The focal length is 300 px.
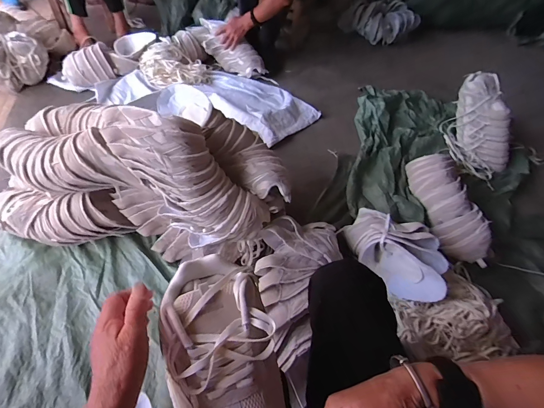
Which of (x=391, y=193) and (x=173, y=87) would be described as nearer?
(x=173, y=87)

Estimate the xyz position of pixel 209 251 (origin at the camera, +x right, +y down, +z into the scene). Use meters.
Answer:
(-0.179, 0.138, 0.870)

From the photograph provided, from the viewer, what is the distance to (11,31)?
4.481 feet

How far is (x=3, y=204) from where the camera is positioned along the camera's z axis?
88.6 cm

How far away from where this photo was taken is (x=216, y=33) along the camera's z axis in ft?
5.239

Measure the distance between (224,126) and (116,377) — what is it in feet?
2.178

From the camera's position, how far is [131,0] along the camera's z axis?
2127mm

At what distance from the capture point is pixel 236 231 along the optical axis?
2.475ft

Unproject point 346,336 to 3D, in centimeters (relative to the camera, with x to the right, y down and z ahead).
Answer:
(11.4, 20.3, 46.0)

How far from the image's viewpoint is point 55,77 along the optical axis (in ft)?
4.882

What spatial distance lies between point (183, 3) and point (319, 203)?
1.586m

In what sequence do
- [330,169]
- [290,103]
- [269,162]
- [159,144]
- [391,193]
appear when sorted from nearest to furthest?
1. [159,144]
2. [269,162]
3. [391,193]
4. [330,169]
5. [290,103]

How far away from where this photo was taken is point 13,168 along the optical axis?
835 millimetres

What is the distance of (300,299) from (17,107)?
1.591 meters

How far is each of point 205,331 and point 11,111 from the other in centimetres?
164.2

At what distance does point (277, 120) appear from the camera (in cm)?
139.6

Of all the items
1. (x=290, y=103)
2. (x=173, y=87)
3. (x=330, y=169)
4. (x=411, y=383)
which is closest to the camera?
(x=411, y=383)

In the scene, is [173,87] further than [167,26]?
No

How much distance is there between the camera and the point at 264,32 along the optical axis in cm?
167.9

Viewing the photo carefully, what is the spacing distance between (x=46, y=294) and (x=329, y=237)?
2.679 feet

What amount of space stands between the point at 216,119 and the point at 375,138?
2.611ft

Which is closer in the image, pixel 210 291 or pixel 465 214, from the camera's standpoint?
pixel 210 291

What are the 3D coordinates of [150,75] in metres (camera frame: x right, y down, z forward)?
(-0.605, -0.644, 1.508)
